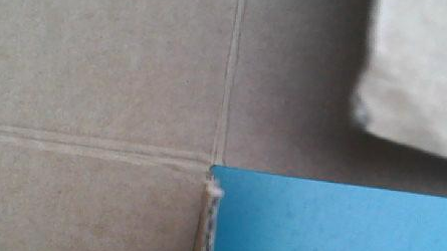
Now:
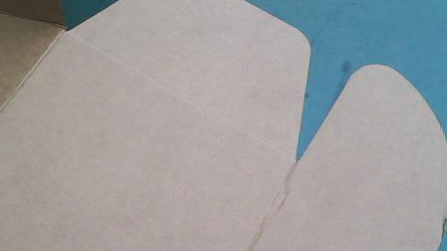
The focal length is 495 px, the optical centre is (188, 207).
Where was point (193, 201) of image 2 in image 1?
out of view
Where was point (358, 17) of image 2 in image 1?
out of view
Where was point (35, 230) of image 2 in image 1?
out of view
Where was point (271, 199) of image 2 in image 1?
out of view
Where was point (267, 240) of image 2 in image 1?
out of view
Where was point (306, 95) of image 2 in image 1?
out of view
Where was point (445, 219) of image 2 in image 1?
out of view
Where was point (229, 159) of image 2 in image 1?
out of view
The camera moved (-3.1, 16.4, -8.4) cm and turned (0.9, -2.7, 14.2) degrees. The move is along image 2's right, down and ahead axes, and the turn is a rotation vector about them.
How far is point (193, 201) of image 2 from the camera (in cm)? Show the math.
Same point in image 1: out of view, so can't triangulate
Depth ≈ 32.1 cm
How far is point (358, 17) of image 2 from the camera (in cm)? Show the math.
Same point in image 1: out of view, so can't triangulate
Depth ≈ 37.4 cm
